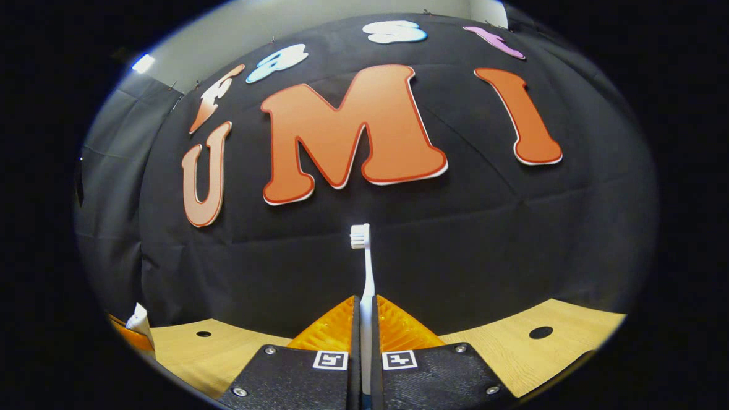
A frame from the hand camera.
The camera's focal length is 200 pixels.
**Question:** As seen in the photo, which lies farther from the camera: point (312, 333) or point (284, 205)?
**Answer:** Point (284, 205) is more distant.

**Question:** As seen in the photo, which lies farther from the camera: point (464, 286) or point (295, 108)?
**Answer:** Point (295, 108) is more distant.

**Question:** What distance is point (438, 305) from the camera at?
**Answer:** Depth: 35 centimetres.

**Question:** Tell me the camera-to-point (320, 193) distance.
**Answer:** The camera is 39 centimetres from point (320, 193).

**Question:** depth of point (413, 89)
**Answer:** 36 centimetres.

